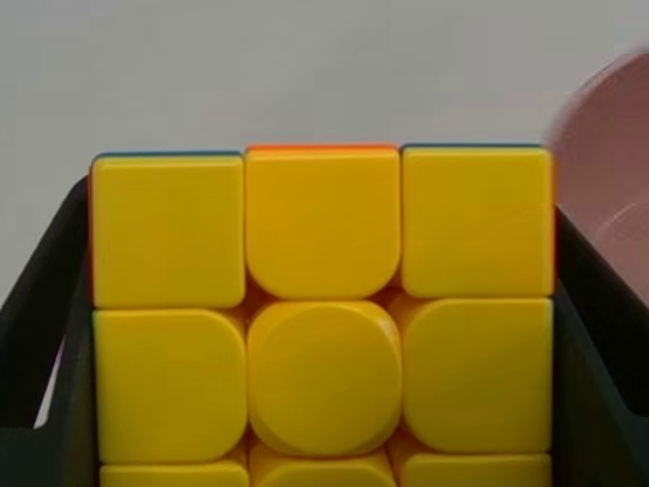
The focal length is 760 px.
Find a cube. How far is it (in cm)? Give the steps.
Location: (165, 196)
Edge pixels: (91, 230), (243, 230)
Apparent size = 243 − 91 = 152 px
True size ≈ 2.0 cm
Distance from the camera = focal length × true size ÷ apparent size = 760 × 2.0 ÷ 152 = 10.0 cm
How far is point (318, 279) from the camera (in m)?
0.098
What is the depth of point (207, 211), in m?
0.098
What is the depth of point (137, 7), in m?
0.341
